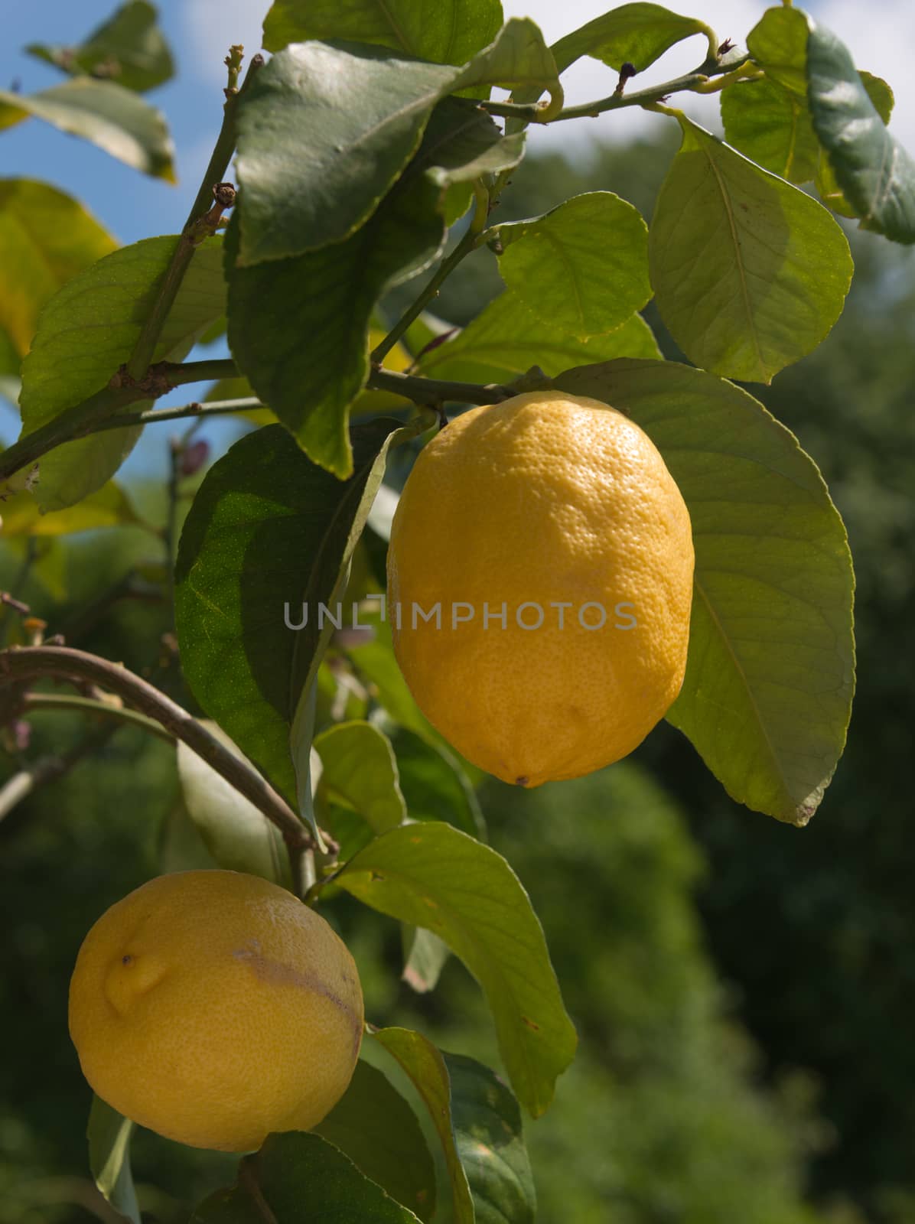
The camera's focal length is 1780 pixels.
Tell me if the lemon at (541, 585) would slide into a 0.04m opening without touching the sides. No
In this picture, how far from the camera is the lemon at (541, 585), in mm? Around 379mm
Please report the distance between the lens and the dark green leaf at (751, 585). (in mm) Around 439mm
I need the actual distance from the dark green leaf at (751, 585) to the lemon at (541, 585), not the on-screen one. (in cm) Around 8.1cm
